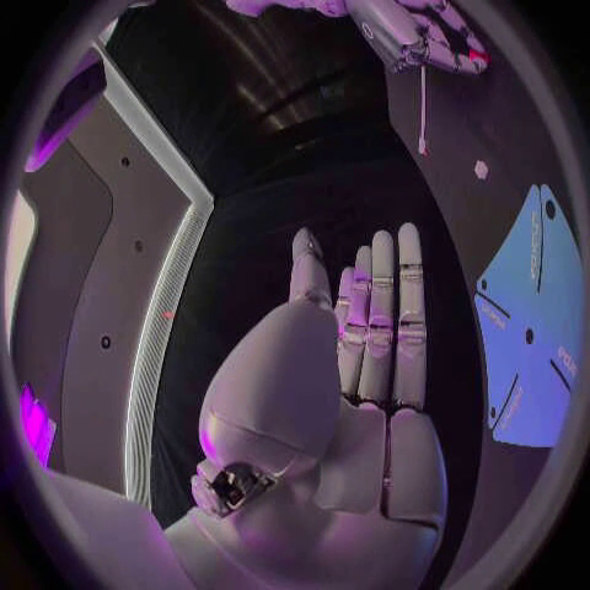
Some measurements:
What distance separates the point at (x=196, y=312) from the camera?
93.6 cm.
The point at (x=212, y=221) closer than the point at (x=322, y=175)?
No.
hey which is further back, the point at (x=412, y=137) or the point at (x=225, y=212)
The point at (x=225, y=212).
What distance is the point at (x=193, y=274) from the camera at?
109.3 cm.
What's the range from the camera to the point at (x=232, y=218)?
110.7 cm.
